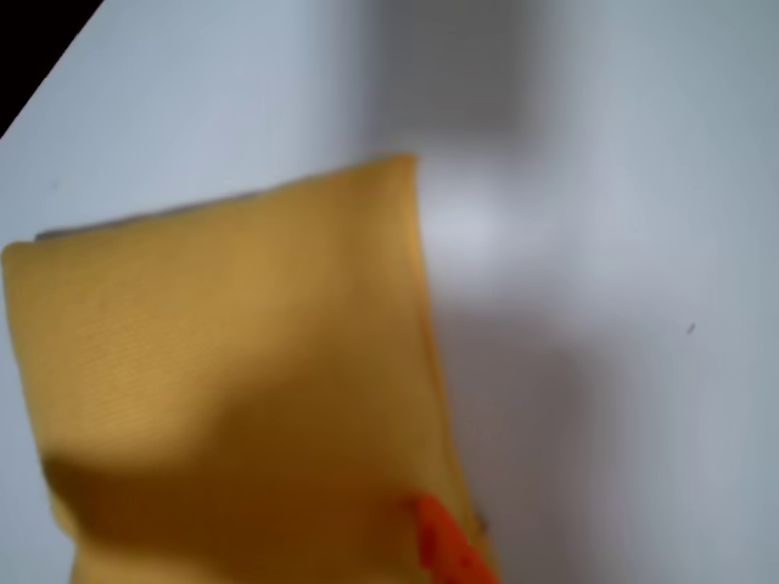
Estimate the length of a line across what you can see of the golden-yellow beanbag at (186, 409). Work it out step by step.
Real size ≈ 9.5 cm
Endpoints: (37, 437), (436, 364)
Apparent size = sqrt((436 - 37)^2 + (437 - 364)^2) = 406 px
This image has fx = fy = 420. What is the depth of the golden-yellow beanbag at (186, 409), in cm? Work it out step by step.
Depth = focal length * real size / apparent size = 420 * 9.5 / 406 = 9.8 cm
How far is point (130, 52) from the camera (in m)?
0.103
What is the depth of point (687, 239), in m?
0.103
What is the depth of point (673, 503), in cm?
11.0
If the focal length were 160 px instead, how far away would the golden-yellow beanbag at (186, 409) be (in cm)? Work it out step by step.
Depth = focal length * real size / apparent size = 160 * 9.5 / 406 = 3.7 cm
